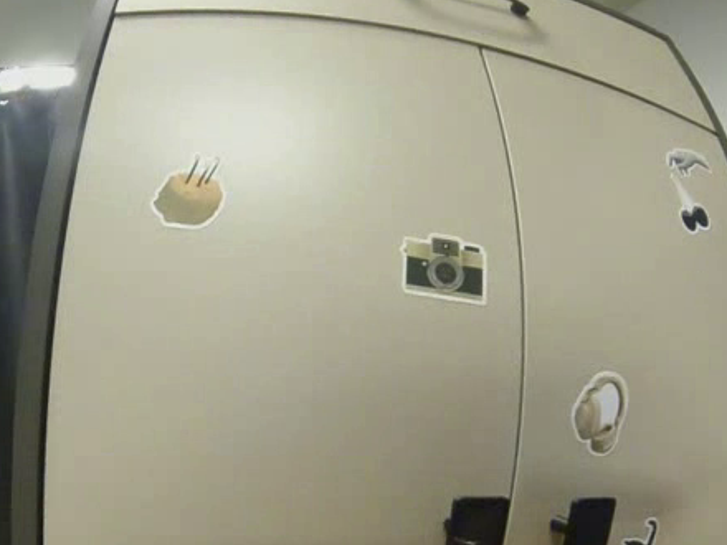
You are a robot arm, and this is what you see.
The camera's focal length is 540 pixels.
How distant is point (95,332) from point (192,281)?
a. 55 mm
b. 95 mm
Answer: a
Point (95,332) and point (608,213): which of them is farther from the lens?
a. point (95,332)
b. point (608,213)
Answer: b
How far into the scene is point (294,319), counting from the camera?
a. 252 mm
b. 124 mm
Answer: a
I need to know which is nearer the camera, point (15,146) or point (152,405).
a. point (152,405)
b. point (15,146)
Answer: a
Tell me how far into the scene point (192,281) sits, measured from the camera.
a. 246 mm
b. 419 mm
Answer: a
What's the camera's distance to point (265,319)?
a. 248 mm
b. 497 mm
Answer: a
Taking depth into account, what's the distance between point (15,146) and point (294,319)?
a. 859 mm
b. 1243 mm
c. 594 mm
Answer: a
If you stretched a string from point (608,213) straight to point (152,405), how long would it be?
a. 148 mm
b. 210 mm
c. 298 mm
d. 423 mm
Answer: c
